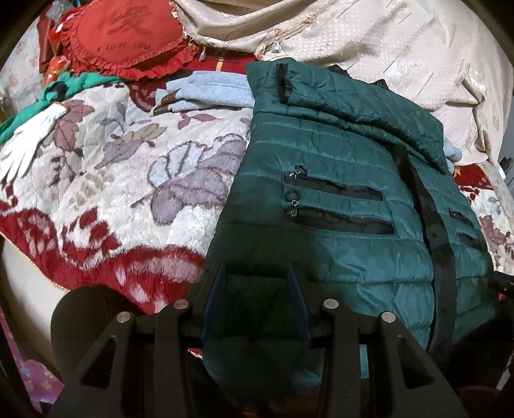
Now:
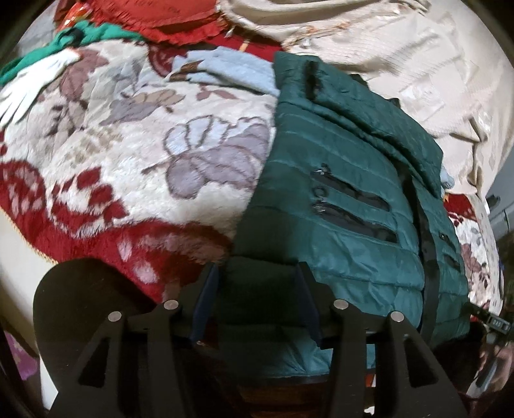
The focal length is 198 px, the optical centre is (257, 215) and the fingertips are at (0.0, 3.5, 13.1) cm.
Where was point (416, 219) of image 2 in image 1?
[417, 202]
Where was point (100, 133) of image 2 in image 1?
[95, 176]
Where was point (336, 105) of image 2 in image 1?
[310, 102]
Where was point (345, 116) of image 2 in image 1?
[323, 111]
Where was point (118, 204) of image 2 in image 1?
[112, 237]
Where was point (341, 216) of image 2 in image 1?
[320, 216]
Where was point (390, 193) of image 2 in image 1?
[383, 180]
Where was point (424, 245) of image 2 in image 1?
[431, 229]
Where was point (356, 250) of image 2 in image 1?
[338, 251]
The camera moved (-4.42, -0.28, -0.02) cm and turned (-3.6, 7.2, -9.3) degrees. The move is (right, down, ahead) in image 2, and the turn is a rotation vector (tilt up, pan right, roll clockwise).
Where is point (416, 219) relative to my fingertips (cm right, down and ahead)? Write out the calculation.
In image 1: (417, 202)
Lens distortion: too large to triangulate
Depth ≈ 20.1 cm
Right of the camera ≈ 21.3 cm
Down from the camera ≈ 0.5 cm
Offset = (right, down, depth) - fingertips = (21.3, 0.5, 20.1) - (0.0, 3.5, 13.1) = (21.3, -3.0, 7.0) cm
Would closing now pinch that exact spot? no
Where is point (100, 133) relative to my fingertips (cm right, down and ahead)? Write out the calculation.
In image 1: (95, 176)
Lens distortion: too large to triangulate
Depth ≈ 17.2 cm
Right of the camera ≈ -19.6 cm
Down from the camera ≈ -10.2 cm
Offset = (right, down, depth) - fingertips = (-19.6, -10.2, 17.2) - (0.0, 3.5, 13.1) = (-19.6, -13.7, 4.1) cm
Would closing now pinch that exact spot? no
